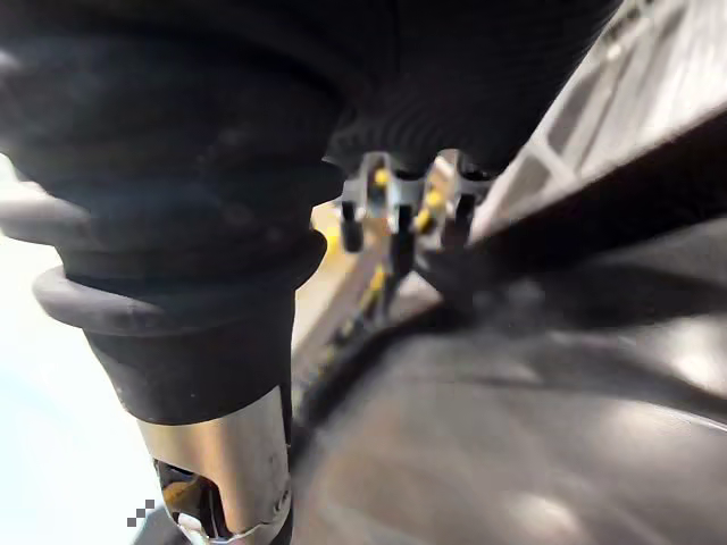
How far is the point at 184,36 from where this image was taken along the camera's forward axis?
0.135ft

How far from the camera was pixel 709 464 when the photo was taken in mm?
67

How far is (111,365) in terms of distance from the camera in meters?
0.072

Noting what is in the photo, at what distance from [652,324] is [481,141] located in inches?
3.08

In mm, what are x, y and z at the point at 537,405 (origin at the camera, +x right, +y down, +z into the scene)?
(60, 39, 112)

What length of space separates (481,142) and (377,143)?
0.027 meters

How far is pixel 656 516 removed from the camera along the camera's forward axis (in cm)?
6.8

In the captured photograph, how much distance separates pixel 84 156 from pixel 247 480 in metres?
0.084

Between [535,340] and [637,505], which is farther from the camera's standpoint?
[535,340]

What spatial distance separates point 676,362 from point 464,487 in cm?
7.7

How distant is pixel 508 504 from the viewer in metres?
0.103

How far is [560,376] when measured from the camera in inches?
4.50

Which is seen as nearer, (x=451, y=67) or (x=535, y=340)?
(x=451, y=67)

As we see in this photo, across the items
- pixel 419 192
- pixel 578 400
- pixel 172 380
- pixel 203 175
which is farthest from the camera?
pixel 419 192

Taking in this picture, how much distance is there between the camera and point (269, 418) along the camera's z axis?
0.309 ft

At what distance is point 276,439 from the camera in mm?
98

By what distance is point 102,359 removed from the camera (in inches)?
2.82

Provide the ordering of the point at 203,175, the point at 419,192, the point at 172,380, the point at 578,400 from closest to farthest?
the point at 203,175 < the point at 172,380 < the point at 578,400 < the point at 419,192

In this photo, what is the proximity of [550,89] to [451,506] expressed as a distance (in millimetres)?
128

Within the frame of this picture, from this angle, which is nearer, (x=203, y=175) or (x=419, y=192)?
(x=203, y=175)

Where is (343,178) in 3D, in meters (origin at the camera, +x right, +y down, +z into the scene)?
(-0.002, -0.025, 0.079)

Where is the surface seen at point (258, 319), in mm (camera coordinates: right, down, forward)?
(-21, 8, 76)
